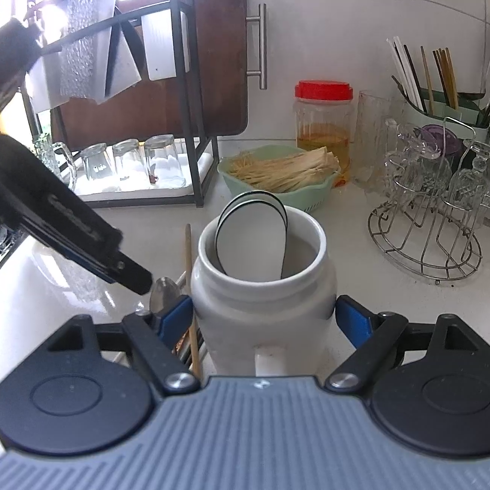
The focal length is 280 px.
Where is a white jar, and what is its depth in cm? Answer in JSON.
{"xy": [259, 329], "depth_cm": 11.3}
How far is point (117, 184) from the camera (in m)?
0.445
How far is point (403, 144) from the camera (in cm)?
29.1
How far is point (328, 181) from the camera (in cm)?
33.6
